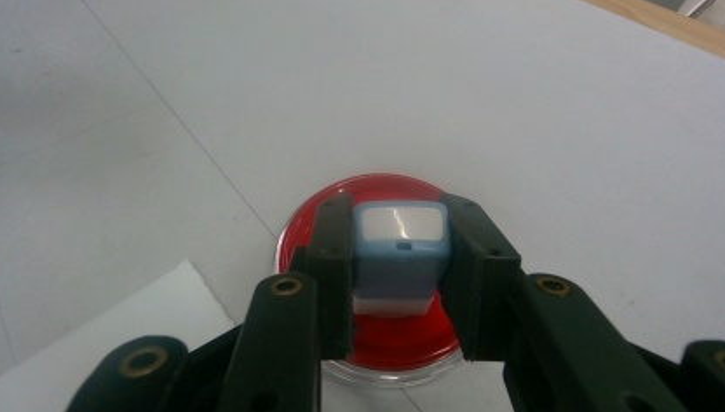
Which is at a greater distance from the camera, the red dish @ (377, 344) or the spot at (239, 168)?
spot at (239, 168)
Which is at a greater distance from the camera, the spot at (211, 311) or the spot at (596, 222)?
spot at (596, 222)
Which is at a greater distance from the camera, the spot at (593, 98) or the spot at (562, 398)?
spot at (593, 98)
